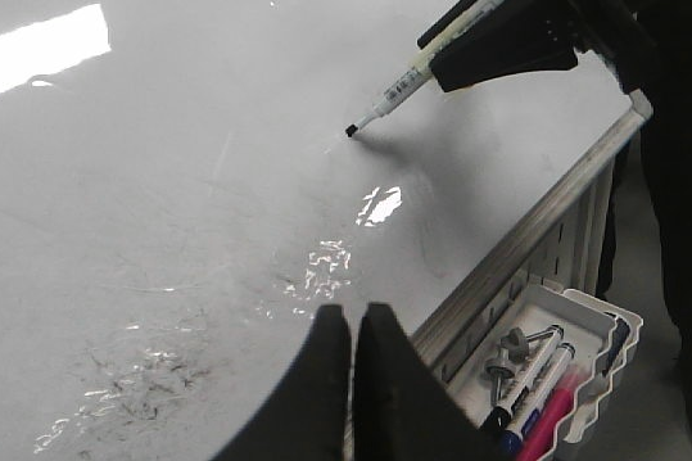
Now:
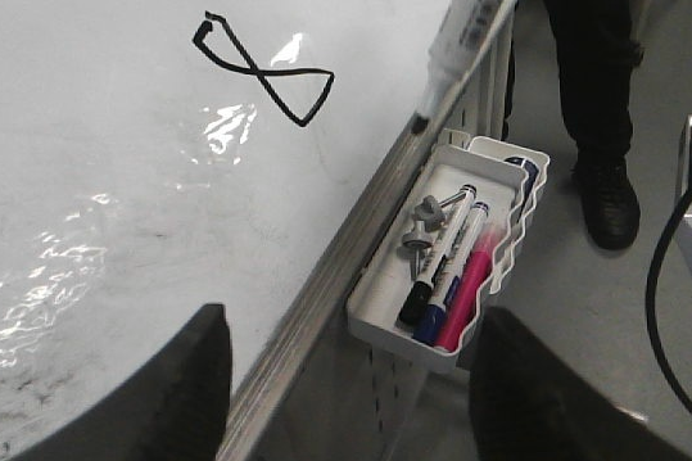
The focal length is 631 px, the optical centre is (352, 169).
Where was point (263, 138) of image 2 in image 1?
[378, 224]
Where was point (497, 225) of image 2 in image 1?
[582, 367]
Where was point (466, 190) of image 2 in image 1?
[554, 330]
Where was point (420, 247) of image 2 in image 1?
[502, 375]
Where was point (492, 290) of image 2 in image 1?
[572, 437]
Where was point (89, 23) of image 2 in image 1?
[265, 117]
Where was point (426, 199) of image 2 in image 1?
[513, 331]
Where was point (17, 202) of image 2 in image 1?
[196, 231]
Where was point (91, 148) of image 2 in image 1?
[252, 204]
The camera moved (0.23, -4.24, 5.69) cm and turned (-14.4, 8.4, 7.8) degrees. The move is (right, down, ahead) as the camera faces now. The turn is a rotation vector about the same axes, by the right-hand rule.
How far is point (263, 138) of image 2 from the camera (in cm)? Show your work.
In image 1: (378, 224)
Lens distortion: small
Without the rotation = (378, 224) rotated by (14.4, -8.4, -7.8) degrees = (281, 67)
Shift in y = 67 - 138 = -71 px
Pixels from centre = 67 - 169 = -102 px
Depth = (focal length · move down - pixels from centre · move ahead) / shift = (631 · (-4.24) - (-102) · 5.69) / (-71) = (-2675.44 - (-580.38)) / (-71) = -2095.06 / (-71) = 29.5 cm
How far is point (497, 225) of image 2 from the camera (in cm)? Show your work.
In image 1: (582, 367)
Lens distortion: small
Without the rotation = (582, 367) rotated by (14.4, -8.4, -7.8) degrees = (487, 174)
Shift in y = 174 - 225 = -51 px
Pixels from centre = 174 - 169 = 5 px
Depth = (focal length · move down - pixels from centre · move ahead) / shift = (631 · (-4.24) - 5 · 5.69) / (-51) = (-2675.44 - 28.45) / (-51) = -2703.89 / (-51) = 53.0 cm
